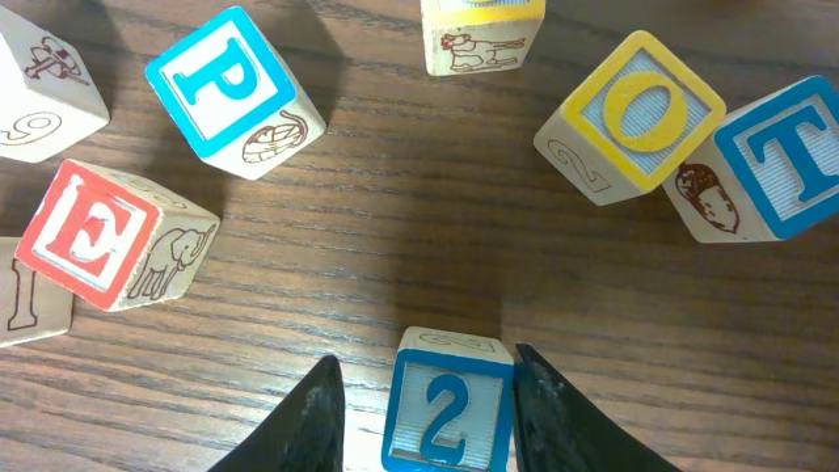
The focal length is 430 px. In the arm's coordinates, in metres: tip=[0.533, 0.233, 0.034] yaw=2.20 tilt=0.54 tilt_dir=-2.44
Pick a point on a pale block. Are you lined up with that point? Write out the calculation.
Pale block: at (118, 236)
Spot straight below the gripper: (414, 390)
Error right in the picture ≈ -0.074 m
Error up in the picture ≈ 0.035 m
Picture right, in the arm's axes = (cos(yaw), sin(yaw)) = (cos(2.20), sin(2.20)) = (-0.589, 0.808)
Picture up, in the arm's axes = (-sin(yaw), cos(yaw)) = (-0.808, -0.589)
Move = error right × picture right + error up × picture up = -0.074 × (-0.589, 0.808) + 0.035 × (-0.808, -0.589) = (0.015, -0.080) m
Target = tip + move = (0.533, 0.233) + (0.015, -0.080) = (0.548, 0.153) m
Length of the move = √(0.015² + (-0.080)²) = 0.081 m
Lined up (within 0.02 m)? 0.081 ≥ 0.02, so no
